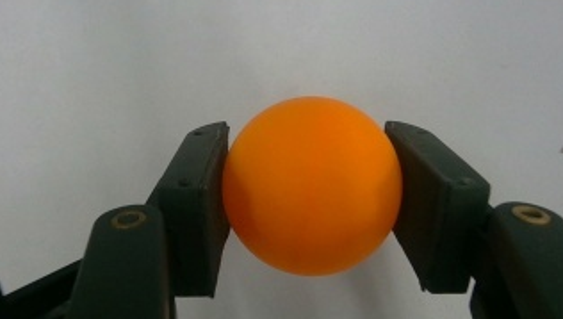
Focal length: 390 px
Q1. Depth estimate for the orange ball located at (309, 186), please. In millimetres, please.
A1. The depth is 84 mm.

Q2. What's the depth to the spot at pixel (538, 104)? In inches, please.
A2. Approximately 5 in.

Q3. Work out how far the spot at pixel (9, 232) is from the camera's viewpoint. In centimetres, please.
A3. It's roughly 14 cm from the lens.

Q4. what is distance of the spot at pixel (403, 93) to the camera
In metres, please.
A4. About 0.13 m.

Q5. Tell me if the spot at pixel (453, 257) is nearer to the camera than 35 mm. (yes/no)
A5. no

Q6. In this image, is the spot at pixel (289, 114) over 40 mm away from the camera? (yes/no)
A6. yes

